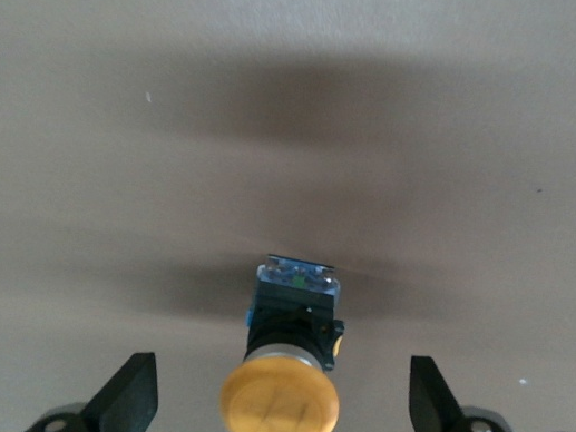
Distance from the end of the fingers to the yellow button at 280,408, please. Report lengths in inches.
Around 1.2 inches.
